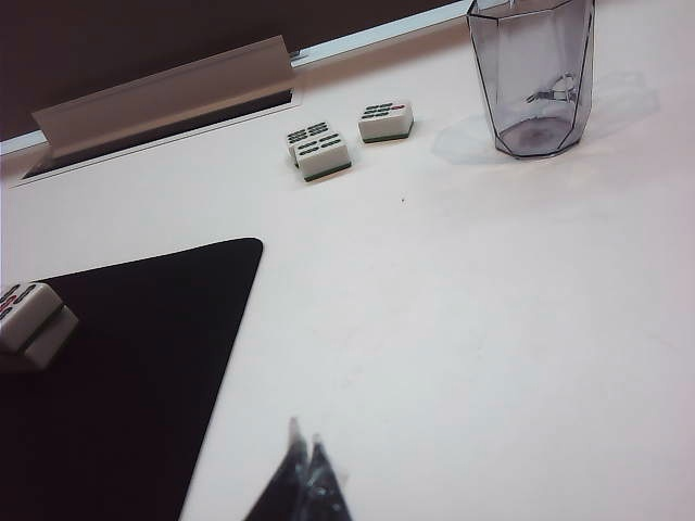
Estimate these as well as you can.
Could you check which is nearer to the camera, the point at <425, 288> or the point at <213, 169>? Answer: the point at <425, 288>
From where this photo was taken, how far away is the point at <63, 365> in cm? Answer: 31.8 centimeters
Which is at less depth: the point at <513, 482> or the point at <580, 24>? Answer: the point at <513, 482>
